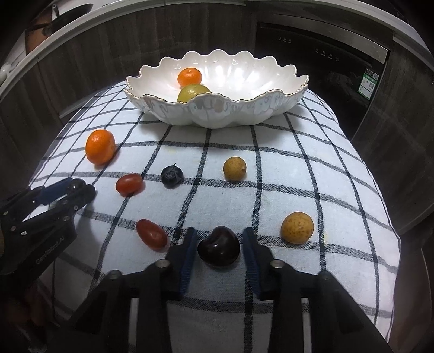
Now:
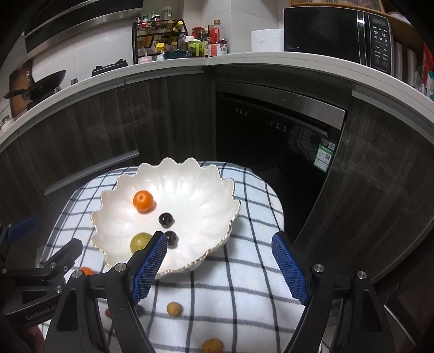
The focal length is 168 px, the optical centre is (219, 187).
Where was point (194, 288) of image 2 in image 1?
[259, 151]
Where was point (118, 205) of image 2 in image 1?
[159, 81]
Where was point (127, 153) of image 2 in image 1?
hidden
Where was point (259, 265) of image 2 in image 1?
[329, 143]
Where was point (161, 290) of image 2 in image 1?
[212, 152]
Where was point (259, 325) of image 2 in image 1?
[345, 205]
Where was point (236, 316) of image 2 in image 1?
[318, 189]
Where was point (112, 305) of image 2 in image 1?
on the gripper
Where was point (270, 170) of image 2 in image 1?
hidden
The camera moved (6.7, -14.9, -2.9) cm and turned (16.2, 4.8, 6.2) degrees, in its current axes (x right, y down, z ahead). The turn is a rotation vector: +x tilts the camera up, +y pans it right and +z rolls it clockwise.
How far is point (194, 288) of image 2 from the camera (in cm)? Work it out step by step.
In image 1: (259, 151)
Lens distortion: too large to triangulate
Depth ≈ 22.3 cm
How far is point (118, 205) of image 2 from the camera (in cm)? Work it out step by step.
In image 1: (159, 81)
Lens distortion: too large to triangulate
Depth ≈ 32.2 cm
